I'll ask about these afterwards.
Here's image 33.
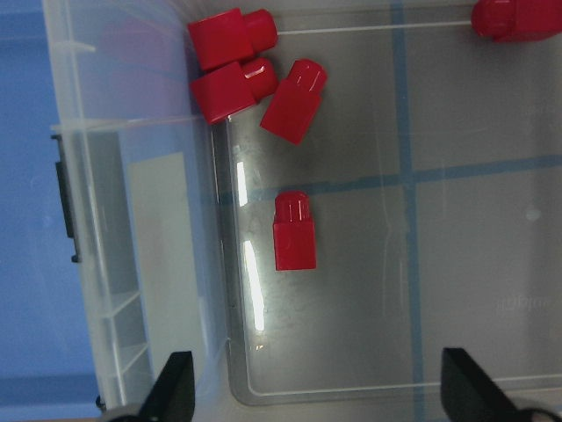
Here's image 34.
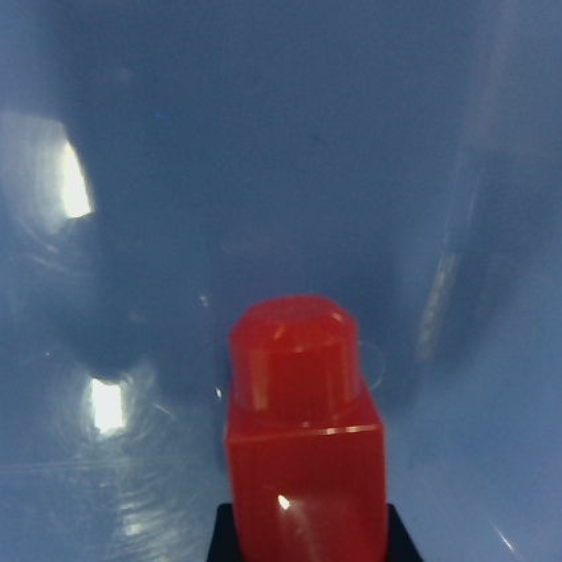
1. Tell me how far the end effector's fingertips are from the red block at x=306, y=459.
4.4 cm
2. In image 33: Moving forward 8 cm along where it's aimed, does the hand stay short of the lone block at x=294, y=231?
yes
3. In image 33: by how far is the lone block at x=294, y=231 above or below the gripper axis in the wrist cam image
up by 2.8 cm
